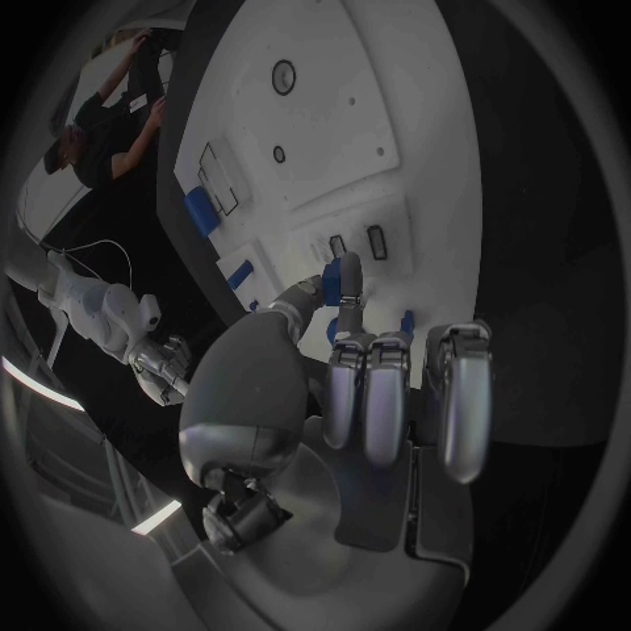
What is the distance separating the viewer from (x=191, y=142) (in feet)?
0.561

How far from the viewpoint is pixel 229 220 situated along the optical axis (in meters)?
0.235

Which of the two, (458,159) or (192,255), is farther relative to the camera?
(192,255)

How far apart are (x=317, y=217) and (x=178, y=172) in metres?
0.299

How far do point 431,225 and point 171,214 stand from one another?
23.27 inches

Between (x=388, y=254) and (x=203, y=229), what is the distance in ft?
0.842

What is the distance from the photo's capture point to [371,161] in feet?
0.315

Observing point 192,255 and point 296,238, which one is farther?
point 192,255

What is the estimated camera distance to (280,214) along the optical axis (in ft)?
0.587

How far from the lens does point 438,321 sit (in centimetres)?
14.8

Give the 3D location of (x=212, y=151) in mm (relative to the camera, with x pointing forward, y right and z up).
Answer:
(138, -111, 138)

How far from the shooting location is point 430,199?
9.6cm

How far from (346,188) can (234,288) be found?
182 mm

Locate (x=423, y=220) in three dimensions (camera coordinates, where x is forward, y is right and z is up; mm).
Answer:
(107, 74, 54)

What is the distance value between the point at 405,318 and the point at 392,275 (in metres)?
0.040

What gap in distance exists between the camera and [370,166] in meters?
0.099

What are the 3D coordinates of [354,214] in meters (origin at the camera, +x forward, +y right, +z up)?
(0.127, 0.027, 0.062)

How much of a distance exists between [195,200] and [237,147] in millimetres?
111

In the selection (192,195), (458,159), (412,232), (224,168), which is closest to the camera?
(458,159)

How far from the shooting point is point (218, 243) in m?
0.294

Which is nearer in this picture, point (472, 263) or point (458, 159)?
point (458, 159)

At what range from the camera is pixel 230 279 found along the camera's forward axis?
22.8cm

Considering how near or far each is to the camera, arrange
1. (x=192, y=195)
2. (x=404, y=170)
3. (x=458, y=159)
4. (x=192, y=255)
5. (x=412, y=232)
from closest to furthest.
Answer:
(x=458, y=159)
(x=404, y=170)
(x=412, y=232)
(x=192, y=195)
(x=192, y=255)
